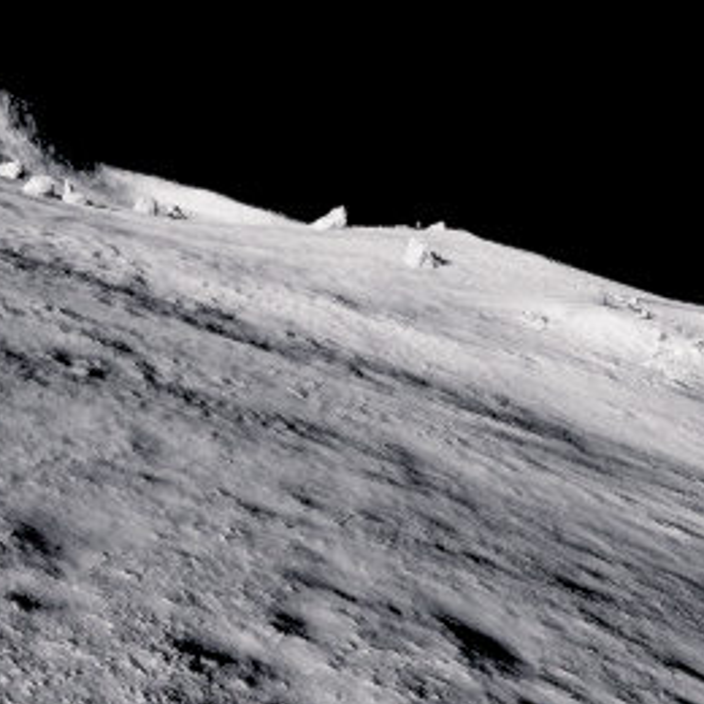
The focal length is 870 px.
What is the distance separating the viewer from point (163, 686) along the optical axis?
5.90 meters

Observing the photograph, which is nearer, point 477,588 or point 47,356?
point 477,588

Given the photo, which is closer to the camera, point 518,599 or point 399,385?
point 518,599

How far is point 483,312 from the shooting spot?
183 feet

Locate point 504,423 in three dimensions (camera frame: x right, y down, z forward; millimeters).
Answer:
(4669, 2253, 25475)

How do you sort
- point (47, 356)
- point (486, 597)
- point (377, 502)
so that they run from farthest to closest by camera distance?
point (47, 356) > point (377, 502) > point (486, 597)

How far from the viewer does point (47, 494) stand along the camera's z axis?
932 cm

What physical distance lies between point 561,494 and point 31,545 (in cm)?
1145

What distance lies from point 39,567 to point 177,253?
1927 inches

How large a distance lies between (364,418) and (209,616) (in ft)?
40.8

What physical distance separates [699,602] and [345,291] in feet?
142

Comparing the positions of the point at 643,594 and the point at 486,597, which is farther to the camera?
the point at 643,594

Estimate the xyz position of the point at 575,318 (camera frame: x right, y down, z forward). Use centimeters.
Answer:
(1450, -194, 5464)

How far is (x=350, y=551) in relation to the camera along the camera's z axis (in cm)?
991

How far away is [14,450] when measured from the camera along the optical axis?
10.6 metres

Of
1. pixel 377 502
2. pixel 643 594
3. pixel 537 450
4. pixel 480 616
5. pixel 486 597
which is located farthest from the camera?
pixel 537 450

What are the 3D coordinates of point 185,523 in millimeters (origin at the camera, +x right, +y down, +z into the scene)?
(-1734, 1897, 9433)

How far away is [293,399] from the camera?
19527 millimetres

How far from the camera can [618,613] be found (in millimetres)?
10049

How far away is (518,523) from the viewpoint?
13.4m

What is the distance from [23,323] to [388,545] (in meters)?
12.3

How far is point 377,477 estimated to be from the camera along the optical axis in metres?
14.0

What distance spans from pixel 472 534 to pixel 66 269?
88.4ft
